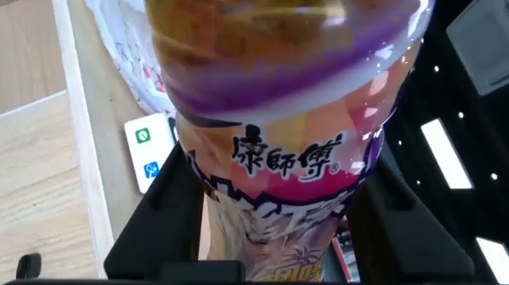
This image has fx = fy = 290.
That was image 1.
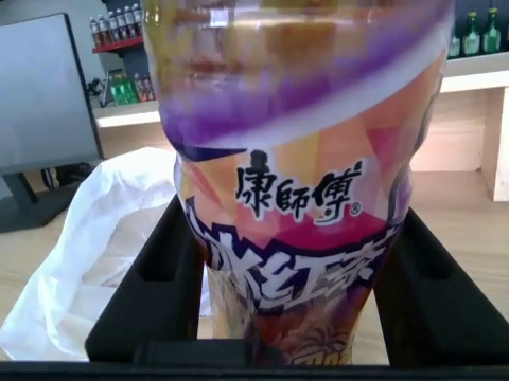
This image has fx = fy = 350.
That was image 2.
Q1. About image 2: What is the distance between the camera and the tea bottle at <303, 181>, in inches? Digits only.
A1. 3

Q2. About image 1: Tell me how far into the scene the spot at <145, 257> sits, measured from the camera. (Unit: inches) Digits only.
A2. 3

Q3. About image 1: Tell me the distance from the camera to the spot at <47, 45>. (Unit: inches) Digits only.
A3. 40

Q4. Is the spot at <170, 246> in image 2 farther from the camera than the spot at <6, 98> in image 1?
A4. no

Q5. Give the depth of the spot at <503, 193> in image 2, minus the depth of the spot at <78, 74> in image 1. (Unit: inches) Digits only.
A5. 6

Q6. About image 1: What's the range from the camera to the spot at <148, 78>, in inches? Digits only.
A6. 22

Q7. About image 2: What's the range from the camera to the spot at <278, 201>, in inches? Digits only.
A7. 3

